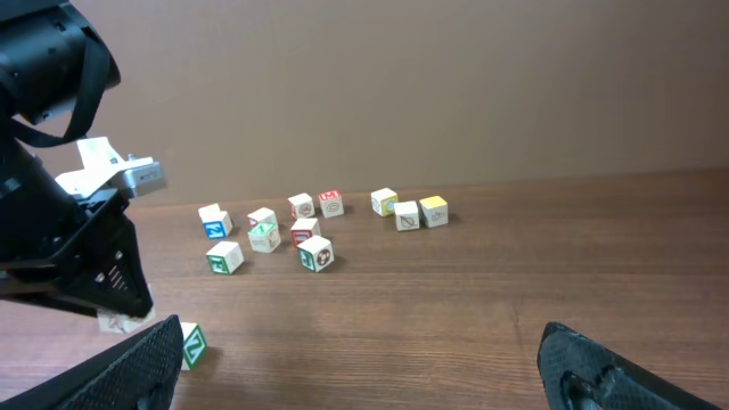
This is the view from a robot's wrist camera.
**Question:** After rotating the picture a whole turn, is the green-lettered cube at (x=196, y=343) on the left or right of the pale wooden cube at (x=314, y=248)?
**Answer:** left

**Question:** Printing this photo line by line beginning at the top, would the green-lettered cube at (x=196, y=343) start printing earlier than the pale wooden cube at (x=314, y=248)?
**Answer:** no

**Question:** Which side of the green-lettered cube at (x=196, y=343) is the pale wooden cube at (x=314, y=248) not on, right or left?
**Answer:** left

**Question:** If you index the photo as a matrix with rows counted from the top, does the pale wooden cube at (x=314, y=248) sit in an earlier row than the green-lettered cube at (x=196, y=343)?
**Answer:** yes

